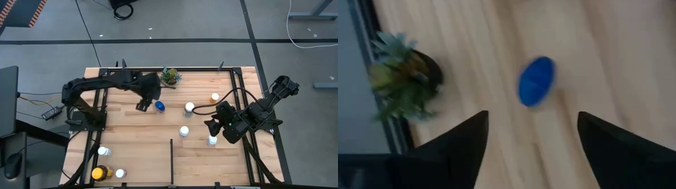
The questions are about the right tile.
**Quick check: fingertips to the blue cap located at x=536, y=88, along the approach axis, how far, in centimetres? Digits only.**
10.9

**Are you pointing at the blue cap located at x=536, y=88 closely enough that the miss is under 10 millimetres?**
no

